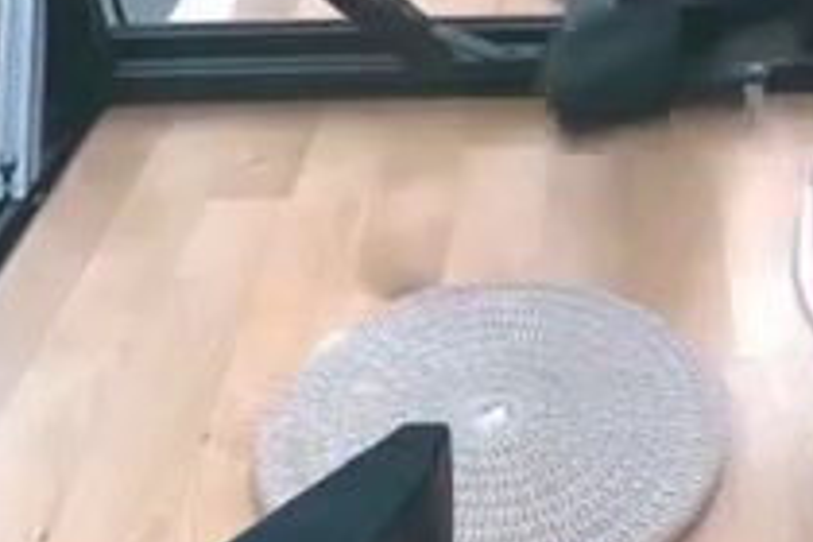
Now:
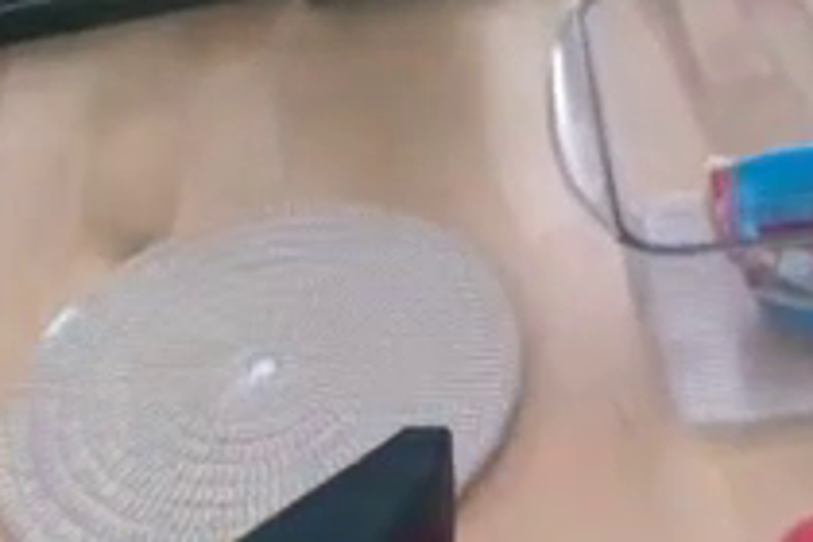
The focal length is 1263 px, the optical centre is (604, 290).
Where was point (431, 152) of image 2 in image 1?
[673, 259]
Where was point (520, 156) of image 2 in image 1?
[752, 277]
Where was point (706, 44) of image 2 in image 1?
out of view
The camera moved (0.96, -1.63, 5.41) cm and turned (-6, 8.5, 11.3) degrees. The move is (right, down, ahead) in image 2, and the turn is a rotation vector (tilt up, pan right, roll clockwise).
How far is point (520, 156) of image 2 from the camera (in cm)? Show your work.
In image 1: (752, 277)
Lens distortion: small
With the camera's turn undone = (752, 277) rotated by (6, -8.5, -11.3) degrees = (547, 135)
Parallax in x = 547 − 520 = 27 px
Pixels from centre = 547 − 604 = -57 px
Depth = (focal length × move right − pixels from centre × move ahead) / parallax = (1263 × 0.96 − (-57) × 5.41) / 27 = (1212.48 − (-308.37)) / 27 = 1520.85 / 27 = 56.3 cm
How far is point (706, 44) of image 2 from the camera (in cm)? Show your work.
In image 1: out of view, so can't triangulate
Depth by eye ≈ 60.6 cm
